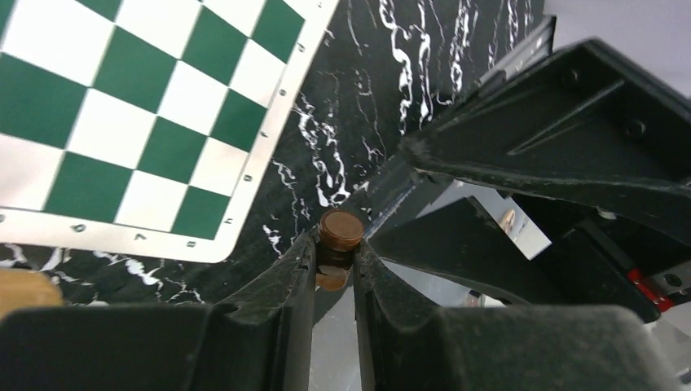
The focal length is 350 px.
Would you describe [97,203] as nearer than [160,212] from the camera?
Yes

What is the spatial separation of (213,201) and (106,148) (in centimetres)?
8.1

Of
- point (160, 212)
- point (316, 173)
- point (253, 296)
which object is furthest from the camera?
point (316, 173)

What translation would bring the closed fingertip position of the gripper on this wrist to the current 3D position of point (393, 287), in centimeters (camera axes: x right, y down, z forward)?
(1.6, 0.4, -6.3)

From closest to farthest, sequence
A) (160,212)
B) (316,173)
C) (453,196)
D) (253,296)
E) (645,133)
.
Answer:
1. (253,296)
2. (645,133)
3. (160,212)
4. (316,173)
5. (453,196)

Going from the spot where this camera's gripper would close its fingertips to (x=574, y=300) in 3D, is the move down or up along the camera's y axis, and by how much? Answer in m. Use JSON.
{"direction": "down", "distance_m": 0.035}

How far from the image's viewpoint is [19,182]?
18.1cm

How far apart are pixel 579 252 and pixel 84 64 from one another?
0.886 ft

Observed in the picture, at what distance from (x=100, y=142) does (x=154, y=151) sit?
0.098 ft

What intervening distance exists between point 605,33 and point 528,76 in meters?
0.621

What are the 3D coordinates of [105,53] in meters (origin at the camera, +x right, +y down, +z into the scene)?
(-0.127, -0.079, 0.189)

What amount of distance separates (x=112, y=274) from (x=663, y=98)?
29.6 cm

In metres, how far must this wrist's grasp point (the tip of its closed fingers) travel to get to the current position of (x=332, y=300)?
0.294

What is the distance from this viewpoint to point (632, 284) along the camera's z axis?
155 millimetres

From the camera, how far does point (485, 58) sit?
0.495 meters

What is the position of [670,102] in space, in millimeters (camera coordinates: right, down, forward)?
(110, -32, 116)

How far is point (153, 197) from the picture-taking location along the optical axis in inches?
9.17

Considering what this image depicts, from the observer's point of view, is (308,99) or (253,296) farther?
(308,99)

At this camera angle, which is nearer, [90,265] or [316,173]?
[90,265]

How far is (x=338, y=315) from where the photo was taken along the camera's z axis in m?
0.444

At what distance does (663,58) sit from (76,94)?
2.487ft

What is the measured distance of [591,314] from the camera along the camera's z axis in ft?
0.109

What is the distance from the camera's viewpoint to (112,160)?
0.684ft

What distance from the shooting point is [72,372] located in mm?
30

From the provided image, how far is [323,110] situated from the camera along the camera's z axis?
31.5 cm

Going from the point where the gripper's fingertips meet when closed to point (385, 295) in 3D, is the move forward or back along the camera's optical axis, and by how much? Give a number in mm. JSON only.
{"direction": "back", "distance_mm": 68}

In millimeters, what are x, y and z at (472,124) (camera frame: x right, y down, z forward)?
(50, -28, 133)
